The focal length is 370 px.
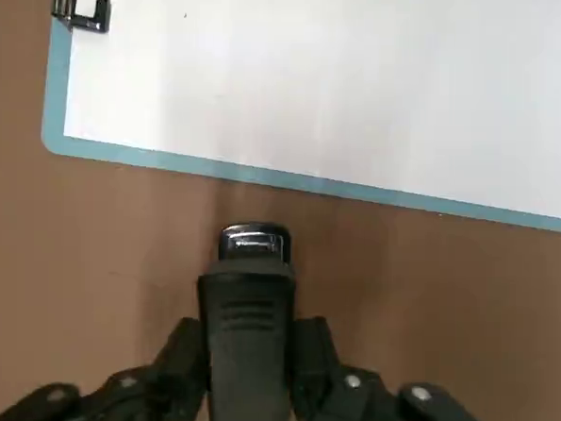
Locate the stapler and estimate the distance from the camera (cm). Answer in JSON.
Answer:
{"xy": [246, 319], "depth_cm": 11.4}

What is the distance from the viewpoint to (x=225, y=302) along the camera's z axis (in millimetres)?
113

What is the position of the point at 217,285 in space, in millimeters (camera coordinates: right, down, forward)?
(-19, 23, 111)

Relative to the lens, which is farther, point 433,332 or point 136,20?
point 433,332

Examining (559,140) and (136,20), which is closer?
(136,20)

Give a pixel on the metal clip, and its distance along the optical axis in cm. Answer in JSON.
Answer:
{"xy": [88, 21], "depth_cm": 17.9}

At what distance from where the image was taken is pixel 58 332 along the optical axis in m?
0.199

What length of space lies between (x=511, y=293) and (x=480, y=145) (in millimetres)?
89

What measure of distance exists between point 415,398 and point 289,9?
0.186 metres

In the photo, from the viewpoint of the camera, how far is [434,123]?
0.203 m

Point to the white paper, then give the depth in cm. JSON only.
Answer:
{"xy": [349, 83], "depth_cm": 19.8}

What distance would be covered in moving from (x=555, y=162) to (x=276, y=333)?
19.6 cm

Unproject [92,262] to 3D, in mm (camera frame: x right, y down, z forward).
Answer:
(-103, 29, 197)

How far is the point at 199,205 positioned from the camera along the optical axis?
19.9cm

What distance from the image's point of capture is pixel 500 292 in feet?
0.703

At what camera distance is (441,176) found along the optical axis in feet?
0.674

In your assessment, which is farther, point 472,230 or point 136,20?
point 472,230

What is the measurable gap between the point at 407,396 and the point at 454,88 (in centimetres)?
17.2

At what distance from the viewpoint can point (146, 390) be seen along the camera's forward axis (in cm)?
9.7

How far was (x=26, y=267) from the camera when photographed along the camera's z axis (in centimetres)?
19.5
